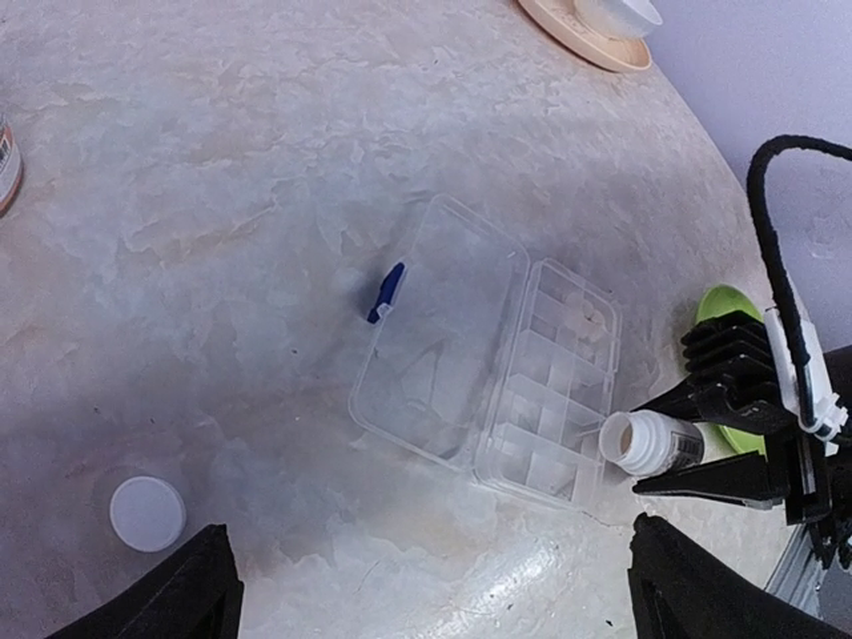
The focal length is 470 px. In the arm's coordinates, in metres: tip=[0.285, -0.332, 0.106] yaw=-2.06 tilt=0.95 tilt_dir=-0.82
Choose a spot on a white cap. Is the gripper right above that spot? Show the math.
White cap: at (147, 506)
Going straight down, the gripper lands at: (333, 536)
Error right in the image ~ -0.074 m
Error up in the image ~ 0.006 m
Image right, in the arm's axes = (cos(yaw), sin(yaw)) = (cos(-2.06), sin(-2.06)) = (-0.470, -0.883)
Image up, in the arm's axes = (-sin(yaw), cos(yaw)) = (0.883, -0.470)
Move = error right * image right + error up * image up = -0.074 * (-0.470, -0.883) + 0.006 * (0.883, -0.470) = (0.040, 0.063) m
Target = tip + move = (0.285, -0.332) + (0.040, 0.063) = (0.325, -0.269) m
Distance to move = sqrt(0.040**2 + 0.063**2) = 0.075 m
Lined up (within 0.02 m)? 0.075 >= 0.02, so no
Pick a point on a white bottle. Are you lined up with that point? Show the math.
White bottle: at (646, 442)
Going straight down, the gripper lands at: (333, 536)
Error right in the image ~ 0.132 m
Error up in the image ~ 0.036 m
Image right, in the arm's axes = (cos(yaw), sin(yaw)) = (cos(-2.06), sin(-2.06)) = (-0.470, -0.883)
Image up, in the arm's axes = (-sin(yaw), cos(yaw)) = (0.883, -0.470)
Move = error right * image right + error up * image up = 0.132 * (-0.470, -0.883) + 0.036 * (0.883, -0.470) = (-0.030, -0.133) m
Target = tip + move = (0.285, -0.332) + (-0.030, -0.133) = (0.255, -0.465) m
Distance to move = sqrt((-0.030)**2 + (-0.133)**2) = 0.136 m
Lined up (within 0.02 m)? 0.136 >= 0.02, so no
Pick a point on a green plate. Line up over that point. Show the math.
Green plate: at (720, 300)
Going straight down, the gripper lands at: (333, 536)
Error right in the image ~ 0.304 m
Error up in the image ~ 0.159 m
Image right, in the arm's axes = (cos(yaw), sin(yaw)) = (cos(-2.06), sin(-2.06)) = (-0.470, -0.883)
Image up, in the arm's axes = (-sin(yaw), cos(yaw)) = (0.883, -0.470)
Move = error right * image right + error up * image up = 0.304 * (-0.470, -0.883) + 0.159 * (0.883, -0.470) = (-0.002, -0.343) m
Target = tip + move = (0.285, -0.332) + (-0.002, -0.343) = (0.283, -0.675) m
Distance to move = sqrt((-0.002)**2 + (-0.343)**2) = 0.343 m
Already lined up (within 0.02 m)? 0.343 >= 0.02, so no
